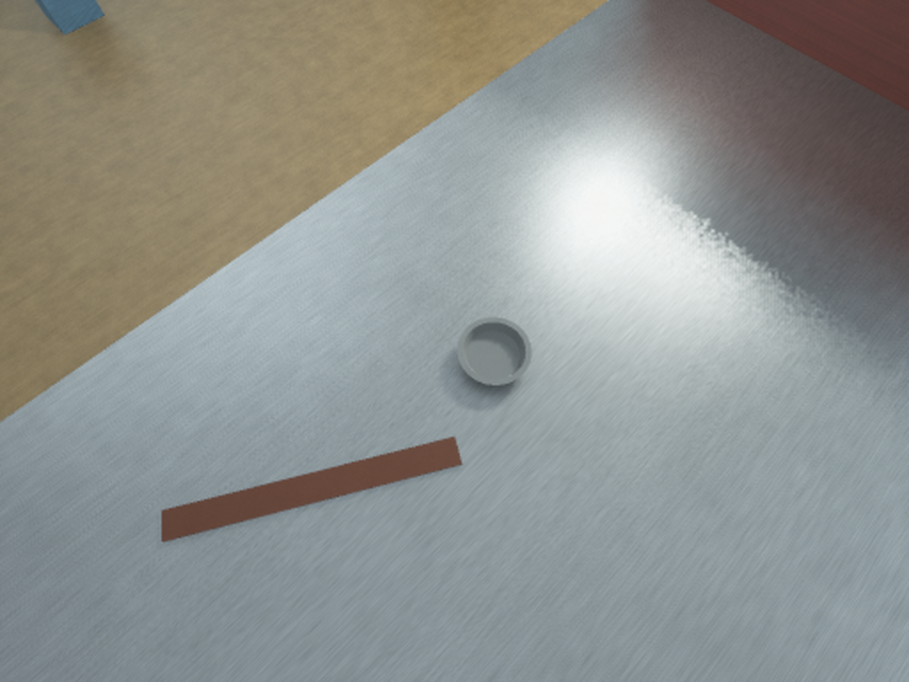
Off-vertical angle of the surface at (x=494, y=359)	90 deg
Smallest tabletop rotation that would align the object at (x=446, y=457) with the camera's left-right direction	15 deg
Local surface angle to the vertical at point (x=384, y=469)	90 deg
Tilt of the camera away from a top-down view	25 deg
